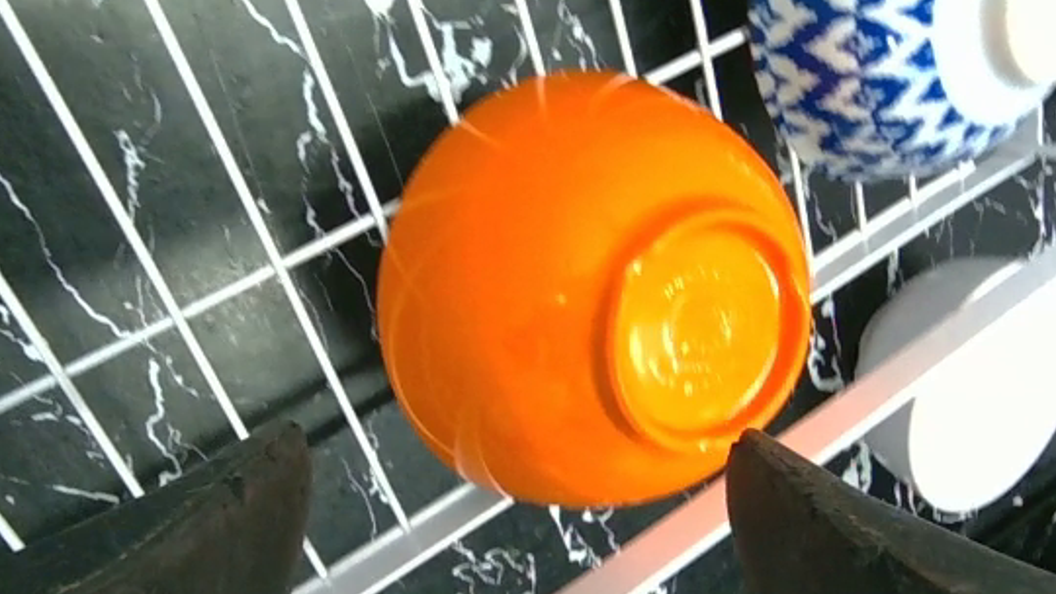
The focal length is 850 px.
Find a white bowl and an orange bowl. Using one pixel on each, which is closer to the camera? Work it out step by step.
White bowl: at (961, 442), depth ≈ 37.5 cm
Orange bowl: at (593, 288), depth ≈ 17.9 cm
Comparison: 17.9 < 37.5
Closer: orange bowl
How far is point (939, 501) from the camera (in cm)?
35.4
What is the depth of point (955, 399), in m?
0.376
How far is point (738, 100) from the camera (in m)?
0.302
